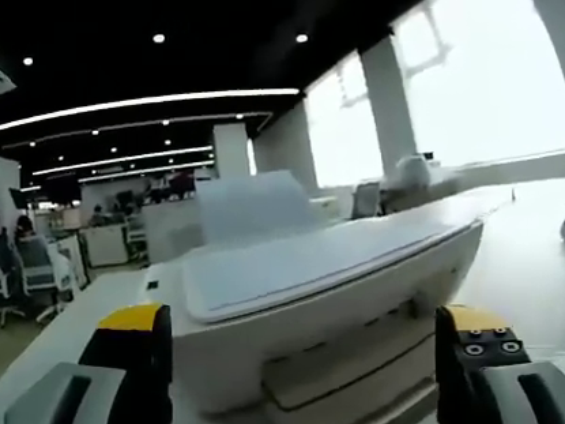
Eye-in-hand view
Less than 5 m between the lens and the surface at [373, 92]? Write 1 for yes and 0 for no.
1
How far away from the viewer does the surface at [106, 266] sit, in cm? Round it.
460 cm
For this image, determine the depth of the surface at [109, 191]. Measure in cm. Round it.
501 cm
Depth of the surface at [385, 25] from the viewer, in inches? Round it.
112 in
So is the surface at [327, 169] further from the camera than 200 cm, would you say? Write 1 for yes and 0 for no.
1
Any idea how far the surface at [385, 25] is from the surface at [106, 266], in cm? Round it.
589 cm
